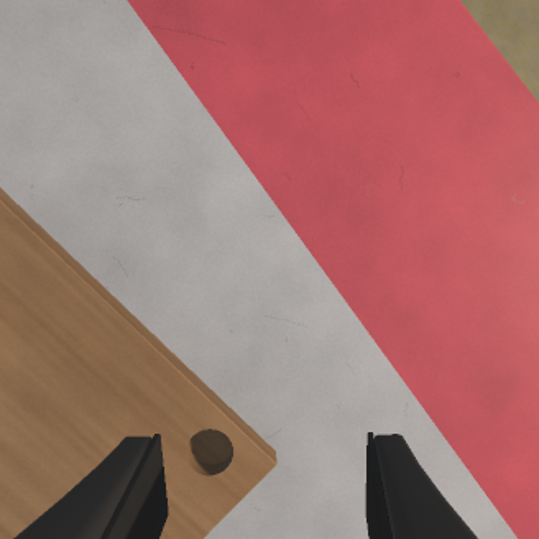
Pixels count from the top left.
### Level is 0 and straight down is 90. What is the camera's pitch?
89°.

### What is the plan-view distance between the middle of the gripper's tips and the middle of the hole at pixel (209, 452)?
0.033 m.

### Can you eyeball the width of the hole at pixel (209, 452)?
0.017 m.

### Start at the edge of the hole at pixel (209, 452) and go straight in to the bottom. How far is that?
0.013 m.

